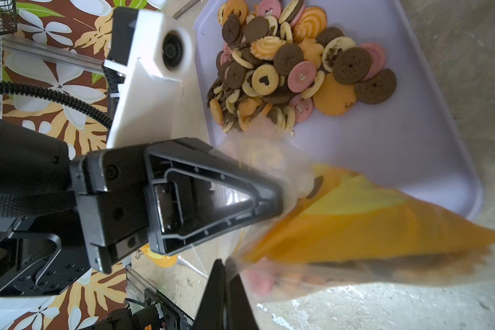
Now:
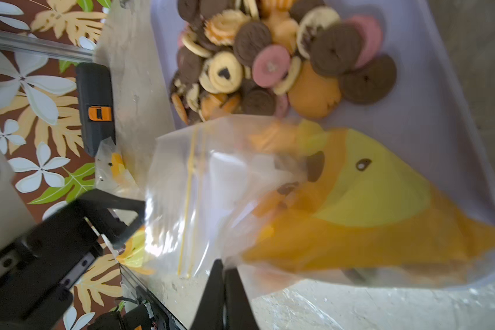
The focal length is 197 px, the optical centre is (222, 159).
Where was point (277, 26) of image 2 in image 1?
[307, 48]
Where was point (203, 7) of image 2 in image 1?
[245, 33]
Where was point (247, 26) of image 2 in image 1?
[285, 47]
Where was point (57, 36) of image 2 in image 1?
[95, 53]
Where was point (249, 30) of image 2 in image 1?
[287, 49]
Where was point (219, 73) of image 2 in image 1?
[261, 80]
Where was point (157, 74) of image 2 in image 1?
[190, 86]
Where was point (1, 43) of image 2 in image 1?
[46, 55]
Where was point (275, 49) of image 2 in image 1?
[306, 63]
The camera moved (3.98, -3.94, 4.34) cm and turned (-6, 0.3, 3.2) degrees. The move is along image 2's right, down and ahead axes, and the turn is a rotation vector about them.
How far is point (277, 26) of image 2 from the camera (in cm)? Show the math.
Same point in image 1: (307, 48)
Lens distortion: small, but non-square pixels can throw off triangulation
Depth by eye ≈ 15.3 cm
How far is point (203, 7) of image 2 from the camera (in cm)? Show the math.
Same point in image 1: (245, 33)
Lens distortion: small, but non-square pixels can throw off triangulation
Depth by eye ≈ 19.2 cm
